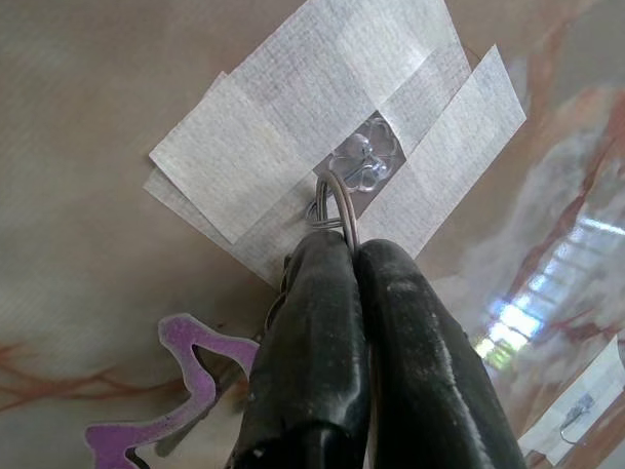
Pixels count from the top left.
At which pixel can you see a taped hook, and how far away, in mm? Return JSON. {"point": [363, 161], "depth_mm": 125}
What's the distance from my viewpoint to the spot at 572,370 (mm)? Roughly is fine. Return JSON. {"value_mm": 279}
